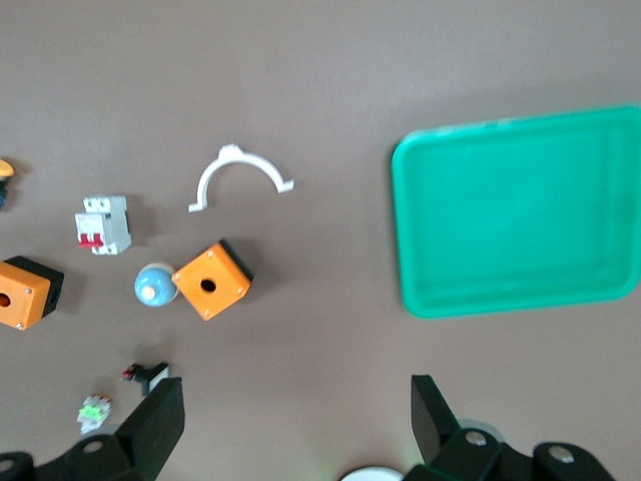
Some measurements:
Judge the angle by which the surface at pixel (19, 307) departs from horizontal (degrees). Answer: 2°
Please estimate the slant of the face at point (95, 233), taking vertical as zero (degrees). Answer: 77°
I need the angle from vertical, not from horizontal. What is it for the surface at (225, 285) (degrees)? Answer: 88°
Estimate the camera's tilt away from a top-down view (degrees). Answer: 16°
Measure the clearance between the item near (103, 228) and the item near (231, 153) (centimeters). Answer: 9.5 centimetres
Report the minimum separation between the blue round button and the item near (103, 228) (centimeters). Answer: 3.6 centimetres
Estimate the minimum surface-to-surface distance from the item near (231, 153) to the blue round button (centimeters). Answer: 9.4 centimetres
